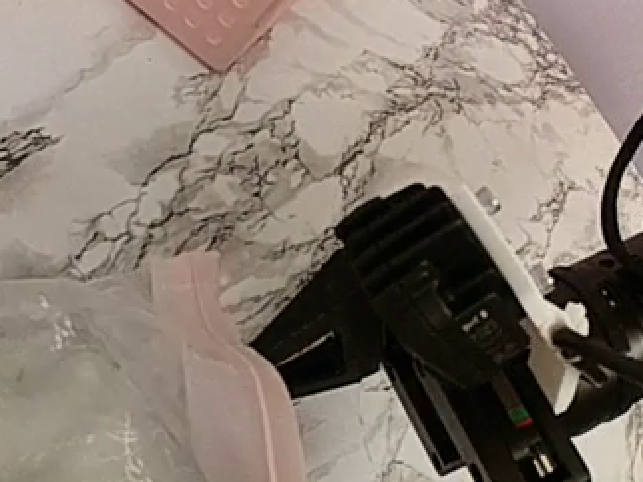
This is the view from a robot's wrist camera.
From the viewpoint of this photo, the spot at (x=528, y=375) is 18.9 cm away.
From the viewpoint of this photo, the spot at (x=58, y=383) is 24.5 cm away.
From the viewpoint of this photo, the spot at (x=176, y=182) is 32.1 cm away.
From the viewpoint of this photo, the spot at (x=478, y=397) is 18.5 cm away.
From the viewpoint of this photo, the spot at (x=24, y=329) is 24.6 cm away.
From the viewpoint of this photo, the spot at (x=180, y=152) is 32.9 cm away.
